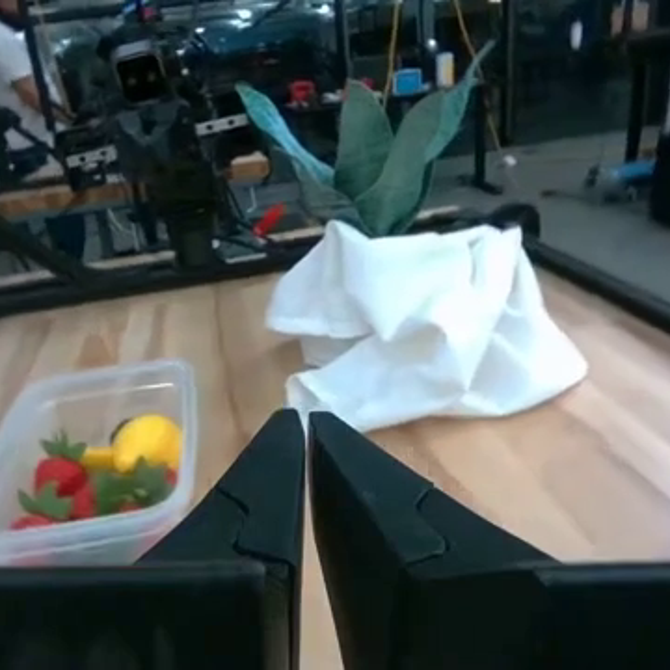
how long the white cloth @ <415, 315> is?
187 millimetres
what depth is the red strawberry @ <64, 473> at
357 millimetres
